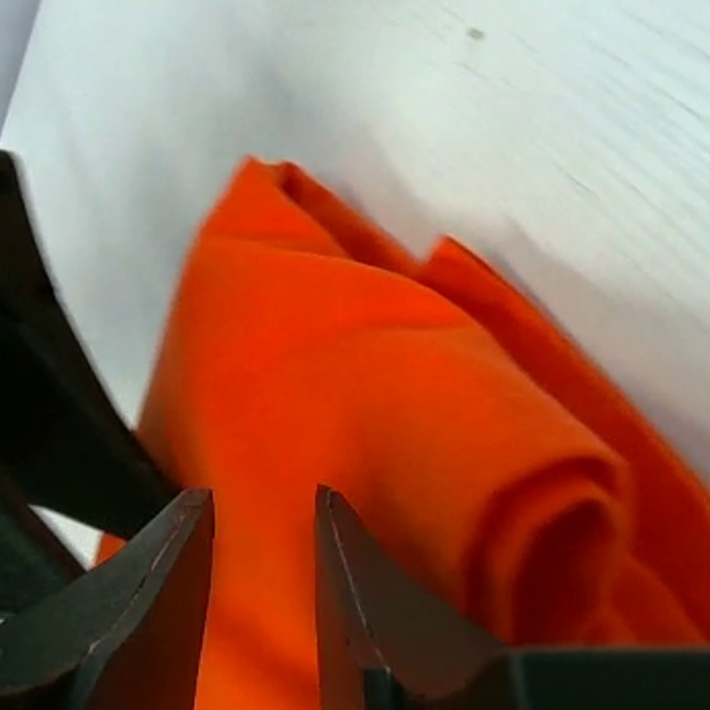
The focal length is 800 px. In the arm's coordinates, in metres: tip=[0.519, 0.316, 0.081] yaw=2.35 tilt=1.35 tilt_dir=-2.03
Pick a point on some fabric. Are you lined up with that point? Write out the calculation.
Fabric: pixel (371, 373)
Spot straight below the gripper: (474, 534)
Error right in the image ~ 0.009 m (measured parallel to the ground, though from here the point appears left of the landing spot)
Error up in the image ~ 0.028 m
Image right, in the arm's axes = (cos(yaw), sin(yaw)) = (cos(2.35), sin(2.35)) = (-0.703, 0.711)
Image up, in the arm's axes = (-sin(yaw), cos(yaw)) = (-0.711, -0.703)
Move = error right * image right + error up * image up = 0.009 * (-0.703, 0.711) + 0.028 * (-0.711, -0.703) = (-0.026, -0.013) m
New position = tip + move = (0.519, 0.316) + (-0.026, -0.013) = (0.493, 0.303) m
Distance to move = sqrt((-0.026)**2 + (-0.013)**2) = 0.029 m
Lined up (within 0.02 m)? 0.029 >= 0.02, so no
